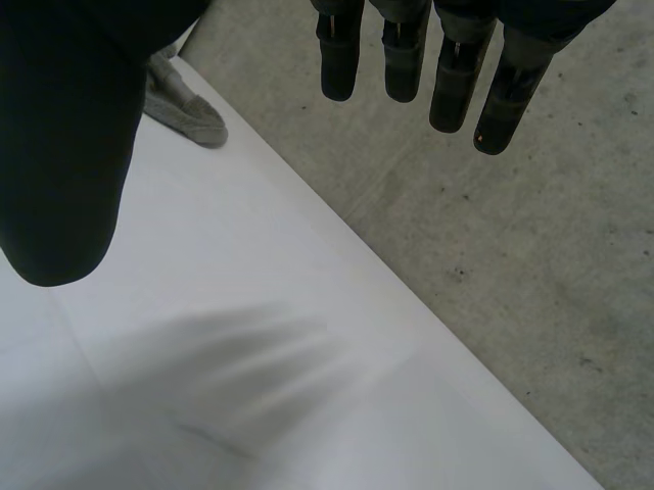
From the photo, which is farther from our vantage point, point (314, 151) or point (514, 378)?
point (314, 151)

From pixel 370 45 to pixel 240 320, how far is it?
24.05 inches

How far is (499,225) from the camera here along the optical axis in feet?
1.988

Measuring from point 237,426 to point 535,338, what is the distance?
0.514 meters

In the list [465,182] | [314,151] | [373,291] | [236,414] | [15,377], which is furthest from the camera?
[314,151]

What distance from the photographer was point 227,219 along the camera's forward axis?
382 millimetres

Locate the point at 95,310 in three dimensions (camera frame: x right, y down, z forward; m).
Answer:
(-0.114, 0.035, 0.200)

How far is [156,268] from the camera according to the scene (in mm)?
256

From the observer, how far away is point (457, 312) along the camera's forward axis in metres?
0.629

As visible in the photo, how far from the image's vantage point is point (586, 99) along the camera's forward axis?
0.559 meters

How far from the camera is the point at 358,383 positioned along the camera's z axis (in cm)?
31.2

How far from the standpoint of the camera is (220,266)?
12.14 inches

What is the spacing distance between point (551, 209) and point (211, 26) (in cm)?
79.1

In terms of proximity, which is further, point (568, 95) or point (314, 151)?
point (314, 151)

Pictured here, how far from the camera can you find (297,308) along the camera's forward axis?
0.339m

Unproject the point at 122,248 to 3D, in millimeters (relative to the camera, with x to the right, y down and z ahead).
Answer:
(-125, 4, 249)

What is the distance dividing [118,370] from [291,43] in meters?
0.756

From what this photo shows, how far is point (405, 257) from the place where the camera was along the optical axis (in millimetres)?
671

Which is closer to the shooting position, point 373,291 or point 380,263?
point 373,291

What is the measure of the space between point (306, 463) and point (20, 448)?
0.131 metres

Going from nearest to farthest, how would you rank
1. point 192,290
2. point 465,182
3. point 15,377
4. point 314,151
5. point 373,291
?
point 15,377
point 192,290
point 373,291
point 465,182
point 314,151

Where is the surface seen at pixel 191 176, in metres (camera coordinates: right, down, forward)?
(-0.133, -0.066, 0.406)

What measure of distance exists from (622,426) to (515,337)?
165 mm
